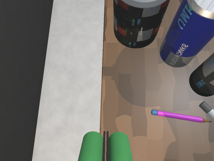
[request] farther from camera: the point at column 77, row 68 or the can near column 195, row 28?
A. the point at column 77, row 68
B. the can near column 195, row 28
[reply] A
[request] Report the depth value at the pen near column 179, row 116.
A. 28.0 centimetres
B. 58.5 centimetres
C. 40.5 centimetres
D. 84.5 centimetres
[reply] A
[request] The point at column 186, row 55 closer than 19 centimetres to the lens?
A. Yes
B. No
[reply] B
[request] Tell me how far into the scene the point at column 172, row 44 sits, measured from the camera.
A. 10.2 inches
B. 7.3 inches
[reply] A
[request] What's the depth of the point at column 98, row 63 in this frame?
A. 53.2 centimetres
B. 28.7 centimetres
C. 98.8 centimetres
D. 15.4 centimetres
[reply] C
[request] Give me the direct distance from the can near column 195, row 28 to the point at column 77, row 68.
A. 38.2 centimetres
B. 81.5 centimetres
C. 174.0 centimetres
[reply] B
